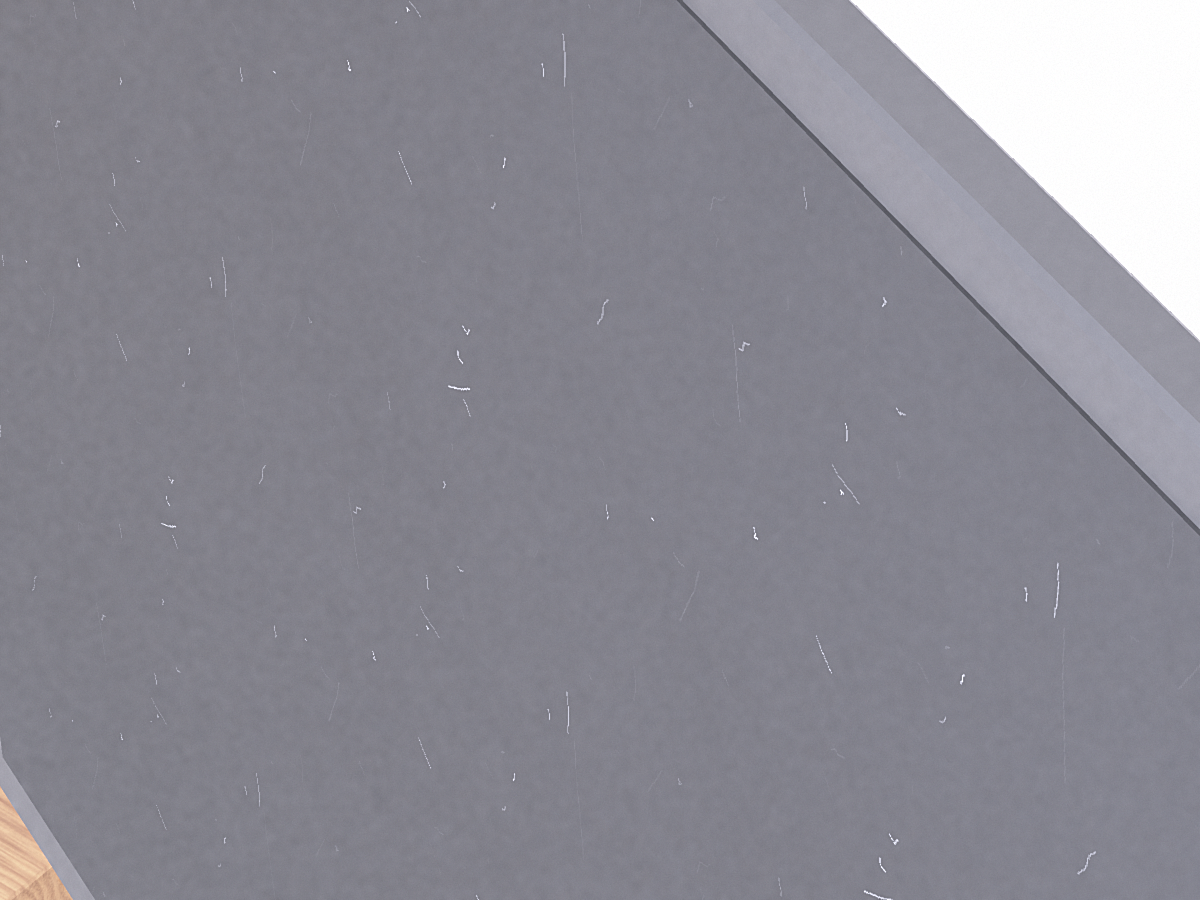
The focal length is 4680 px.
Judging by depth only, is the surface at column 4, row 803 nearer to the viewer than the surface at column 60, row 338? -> no
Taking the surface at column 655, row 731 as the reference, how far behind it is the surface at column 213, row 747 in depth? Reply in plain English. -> Around 6.2 inches deeper.
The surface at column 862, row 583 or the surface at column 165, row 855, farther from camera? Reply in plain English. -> My answer is the surface at column 165, row 855.
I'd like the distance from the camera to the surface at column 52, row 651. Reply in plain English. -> Depth: 28.8 inches.
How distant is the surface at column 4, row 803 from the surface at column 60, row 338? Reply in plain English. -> Just about 8.3 inches.
